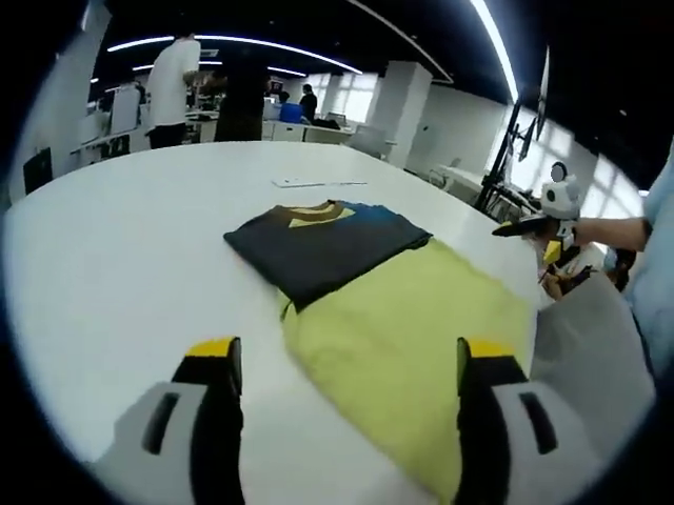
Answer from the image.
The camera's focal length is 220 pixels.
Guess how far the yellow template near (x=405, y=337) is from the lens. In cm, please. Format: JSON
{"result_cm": 21.0}

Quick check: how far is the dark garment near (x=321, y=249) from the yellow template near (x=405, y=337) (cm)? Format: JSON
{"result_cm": 15.2}

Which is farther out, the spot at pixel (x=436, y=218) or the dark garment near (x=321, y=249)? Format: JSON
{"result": "spot at pixel (x=436, y=218)"}

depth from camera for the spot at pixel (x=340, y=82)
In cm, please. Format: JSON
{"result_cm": 521.0}

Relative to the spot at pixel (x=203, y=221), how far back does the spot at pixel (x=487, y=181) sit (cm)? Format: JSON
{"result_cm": 63.9}

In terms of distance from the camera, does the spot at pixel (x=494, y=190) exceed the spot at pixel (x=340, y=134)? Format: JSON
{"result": false}

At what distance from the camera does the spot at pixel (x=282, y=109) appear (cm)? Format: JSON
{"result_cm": 226.2}

